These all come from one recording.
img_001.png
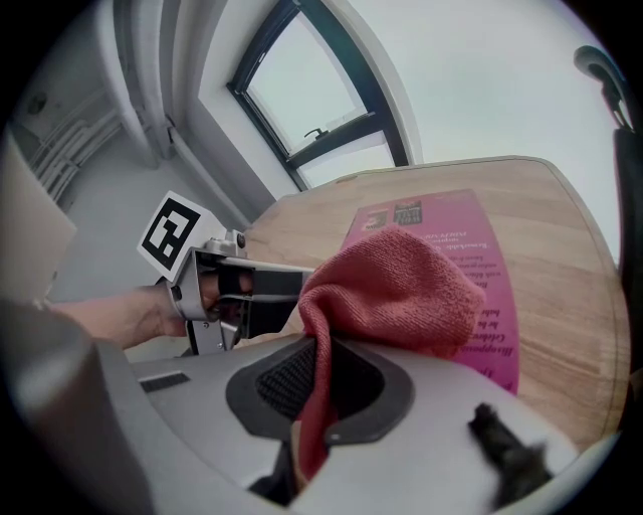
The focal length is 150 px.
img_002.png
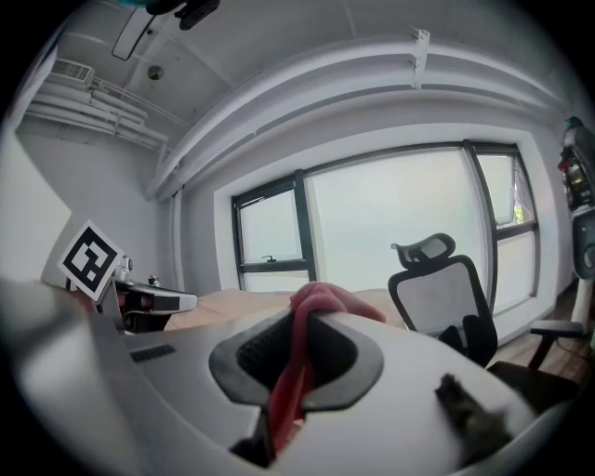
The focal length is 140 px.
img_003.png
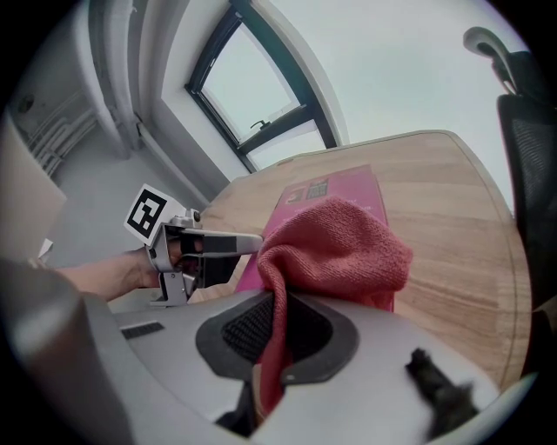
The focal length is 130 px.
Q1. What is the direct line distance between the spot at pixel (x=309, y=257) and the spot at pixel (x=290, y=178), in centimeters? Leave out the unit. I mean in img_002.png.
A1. 80.8

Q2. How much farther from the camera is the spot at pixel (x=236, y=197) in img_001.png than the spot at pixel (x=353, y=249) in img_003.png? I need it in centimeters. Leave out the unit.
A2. 141.6

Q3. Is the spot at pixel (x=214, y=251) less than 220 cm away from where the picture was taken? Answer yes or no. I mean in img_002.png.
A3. yes

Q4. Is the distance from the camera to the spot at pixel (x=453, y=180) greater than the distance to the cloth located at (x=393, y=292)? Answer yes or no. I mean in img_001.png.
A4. yes

